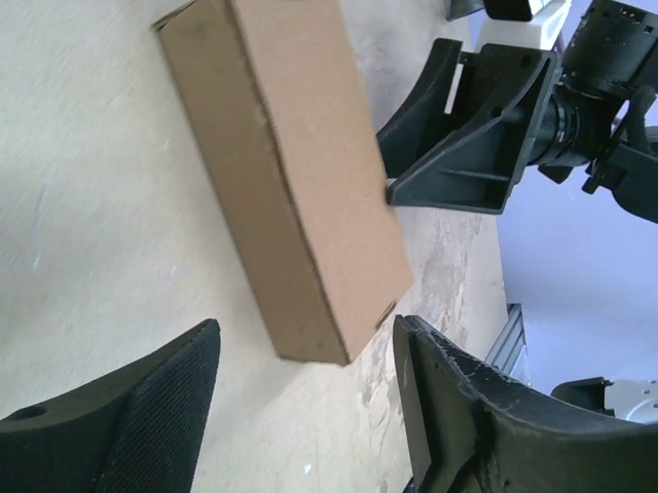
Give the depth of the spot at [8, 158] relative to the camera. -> The spot at [8, 158] has a depth from the camera of 6.0 inches.
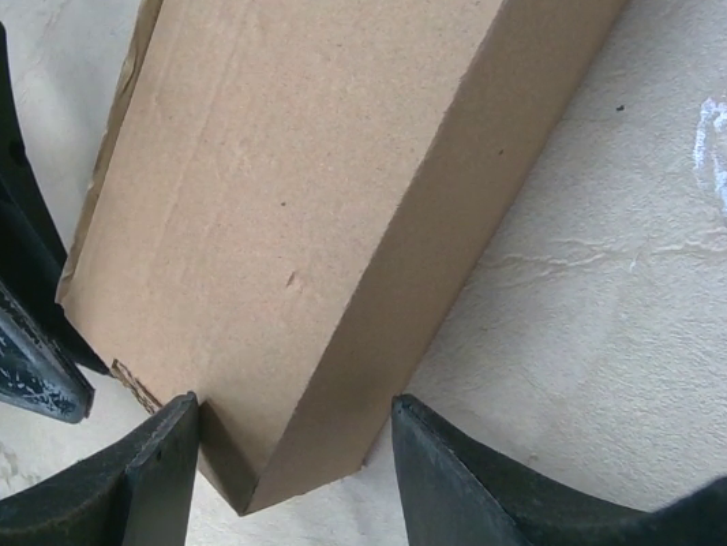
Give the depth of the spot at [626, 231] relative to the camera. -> The spot at [626, 231] has a depth from the camera of 5.6 inches.
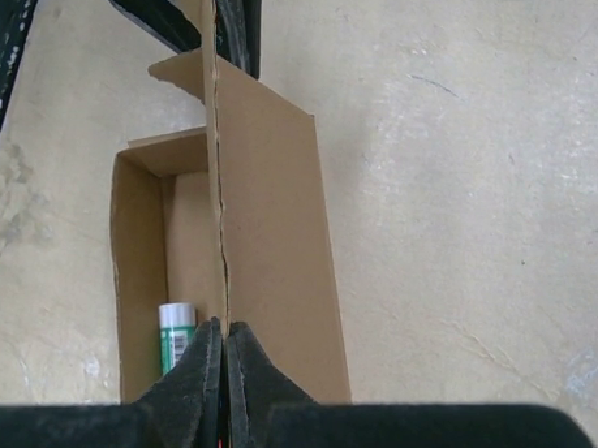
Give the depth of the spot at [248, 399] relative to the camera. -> The spot at [248, 399] has a depth from the camera of 3.5 inches.
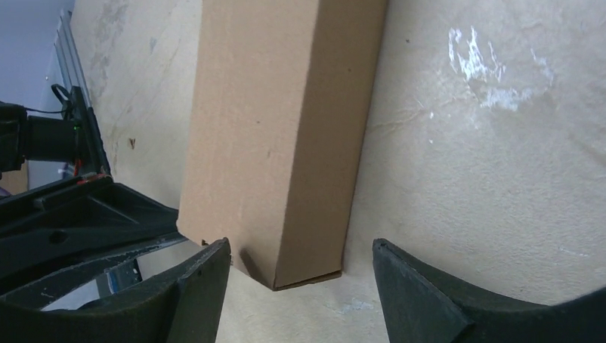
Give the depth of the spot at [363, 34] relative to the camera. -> The spot at [363, 34] has a depth from the camera of 6.1 inches.
